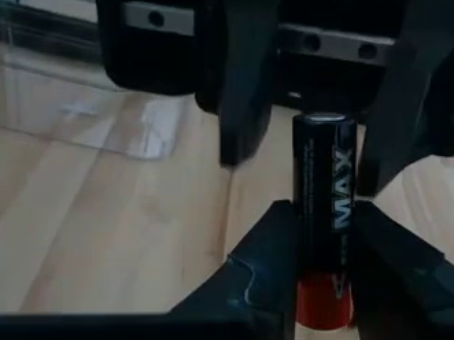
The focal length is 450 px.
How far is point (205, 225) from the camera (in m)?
0.41
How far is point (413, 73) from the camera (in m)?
0.11
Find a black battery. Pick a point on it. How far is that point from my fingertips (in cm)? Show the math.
Where the fingertips would meet: pixel (316, 219), depth ~ 10.9 cm
Black battery: pixel (323, 132), depth ~ 8.9 cm
Ahead = object depth - fingertip depth = 8.9 - 10.9 = -2.0 cm
Right of the fingertips ~ -0.1 cm
Down from the fingertips ~ -2.1 cm
Total distance = sqrt(ahead**2 + right**2 + down**2) = sqrt((-2.0)**2 + (-0.1)**2 + (-2.1)**2) = 2.9 cm
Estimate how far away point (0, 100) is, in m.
0.47
